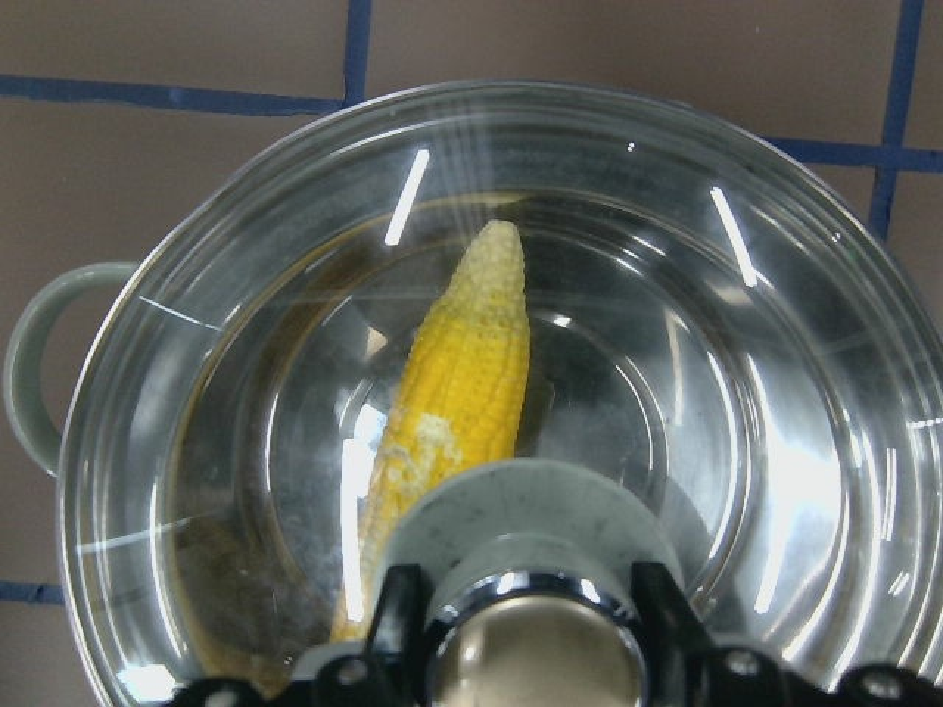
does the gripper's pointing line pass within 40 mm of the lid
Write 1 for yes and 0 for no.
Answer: 0
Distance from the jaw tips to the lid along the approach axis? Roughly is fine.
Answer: ~85 mm.
